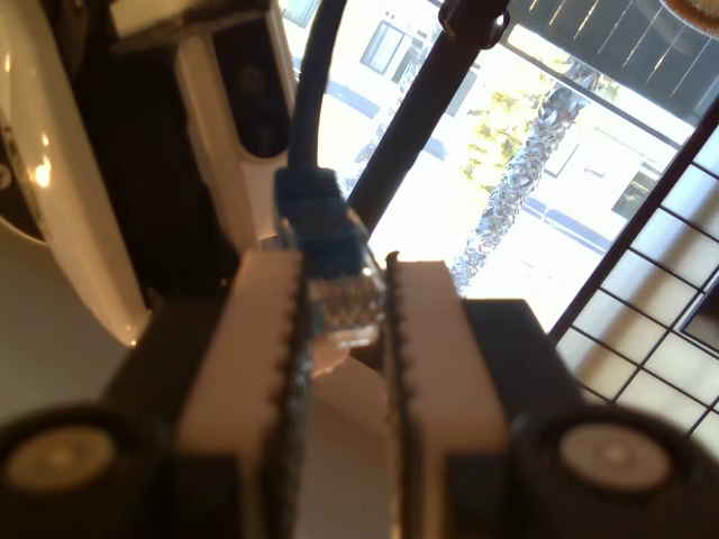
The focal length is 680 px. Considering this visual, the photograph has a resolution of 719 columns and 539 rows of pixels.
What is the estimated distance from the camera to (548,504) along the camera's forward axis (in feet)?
0.23

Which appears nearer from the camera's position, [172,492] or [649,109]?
[172,492]

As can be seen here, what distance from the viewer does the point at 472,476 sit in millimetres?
75

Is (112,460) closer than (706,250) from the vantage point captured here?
Yes

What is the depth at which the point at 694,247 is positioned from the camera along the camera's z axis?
2.14m

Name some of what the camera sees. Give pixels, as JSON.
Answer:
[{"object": "cable", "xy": [320, 226]}]

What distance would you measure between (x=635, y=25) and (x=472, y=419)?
2.56 meters

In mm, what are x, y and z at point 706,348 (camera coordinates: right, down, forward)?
(1127, 242, 2230)

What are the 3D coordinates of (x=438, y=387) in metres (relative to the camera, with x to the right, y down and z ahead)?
(0.010, 0.015, 0.088)

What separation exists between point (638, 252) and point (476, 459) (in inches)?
89.15

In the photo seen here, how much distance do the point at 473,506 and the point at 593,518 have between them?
0.01 m

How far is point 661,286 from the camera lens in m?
2.19

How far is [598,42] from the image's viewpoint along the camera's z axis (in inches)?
95.62

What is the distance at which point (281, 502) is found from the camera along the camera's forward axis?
7.0 centimetres

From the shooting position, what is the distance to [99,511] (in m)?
0.07

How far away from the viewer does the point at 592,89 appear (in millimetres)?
2492

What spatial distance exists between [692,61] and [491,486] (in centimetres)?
249.8
